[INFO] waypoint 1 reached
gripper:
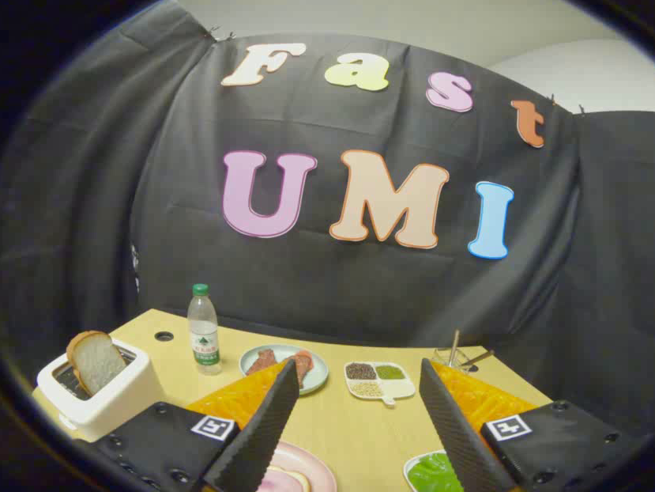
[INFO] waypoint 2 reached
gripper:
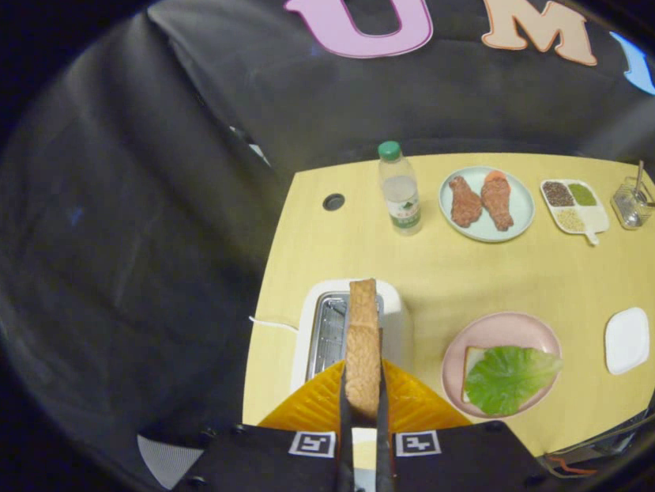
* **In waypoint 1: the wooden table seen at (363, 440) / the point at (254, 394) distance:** 39.4 cm
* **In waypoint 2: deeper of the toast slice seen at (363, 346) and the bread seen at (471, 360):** The bread
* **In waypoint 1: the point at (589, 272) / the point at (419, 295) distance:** 73.5 cm
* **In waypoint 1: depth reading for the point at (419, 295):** 81.5 cm
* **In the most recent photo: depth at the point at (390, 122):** 64.2 cm
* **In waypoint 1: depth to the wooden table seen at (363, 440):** 32.5 cm
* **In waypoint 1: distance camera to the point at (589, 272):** 61.0 cm
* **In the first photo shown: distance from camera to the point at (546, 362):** 68.8 cm
